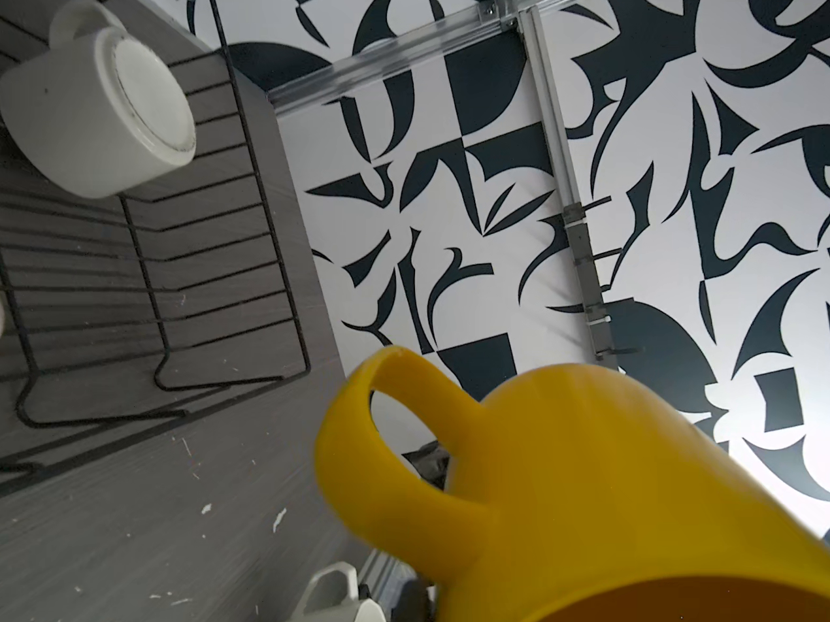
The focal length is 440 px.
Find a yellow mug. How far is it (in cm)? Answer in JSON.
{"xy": [604, 548], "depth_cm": 6.0}
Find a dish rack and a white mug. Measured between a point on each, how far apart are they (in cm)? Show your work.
Dish rack: pixel (150, 322), depth ≈ 38.8 cm
White mug: pixel (94, 102), depth ≈ 27.2 cm
Offset across the image ≈ 12.7 cm
Depth offset = 38.8 - 27.2 = 11.6 cm
Distance = √(offset across the image² + depth offset²) = √(12.7² + 11.6²) = 17.2 cm
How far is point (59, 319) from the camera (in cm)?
31.1
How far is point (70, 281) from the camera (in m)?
0.326
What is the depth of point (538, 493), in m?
0.075
